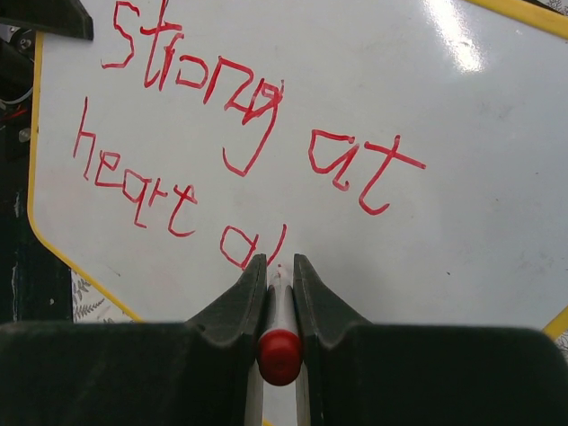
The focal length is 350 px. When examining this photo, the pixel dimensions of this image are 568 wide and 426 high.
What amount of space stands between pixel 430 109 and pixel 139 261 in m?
0.209

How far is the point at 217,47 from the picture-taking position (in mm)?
185

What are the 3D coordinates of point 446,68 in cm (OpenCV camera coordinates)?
(6.7, -6.0, 14.6)

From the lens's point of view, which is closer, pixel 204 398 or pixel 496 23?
pixel 204 398

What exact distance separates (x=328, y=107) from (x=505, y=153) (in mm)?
78

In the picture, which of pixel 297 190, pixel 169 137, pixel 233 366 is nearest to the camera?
pixel 233 366

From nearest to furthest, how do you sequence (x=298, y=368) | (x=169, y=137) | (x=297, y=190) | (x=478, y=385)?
(x=478, y=385) < (x=298, y=368) < (x=297, y=190) < (x=169, y=137)

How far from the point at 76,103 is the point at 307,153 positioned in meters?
0.172

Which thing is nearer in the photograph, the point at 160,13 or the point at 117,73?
the point at 160,13

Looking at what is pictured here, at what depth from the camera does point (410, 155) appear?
0.159 meters

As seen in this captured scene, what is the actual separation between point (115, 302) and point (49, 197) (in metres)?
0.099

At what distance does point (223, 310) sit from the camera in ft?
0.292

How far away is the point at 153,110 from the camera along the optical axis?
8.41 inches

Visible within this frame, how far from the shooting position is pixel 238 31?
0.178 metres

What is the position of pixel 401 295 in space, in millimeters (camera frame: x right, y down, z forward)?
(58, 41, 174)

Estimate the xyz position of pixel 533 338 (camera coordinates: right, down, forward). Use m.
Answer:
(0.024, 0.012, 0.033)

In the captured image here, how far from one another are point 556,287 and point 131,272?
25.2cm

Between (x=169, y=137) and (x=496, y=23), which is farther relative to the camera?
(x=169, y=137)

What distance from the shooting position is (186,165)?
213mm

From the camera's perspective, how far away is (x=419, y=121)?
0.154 m

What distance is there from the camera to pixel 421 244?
0.166m

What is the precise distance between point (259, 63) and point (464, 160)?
0.352 ft

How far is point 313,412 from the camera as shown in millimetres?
63
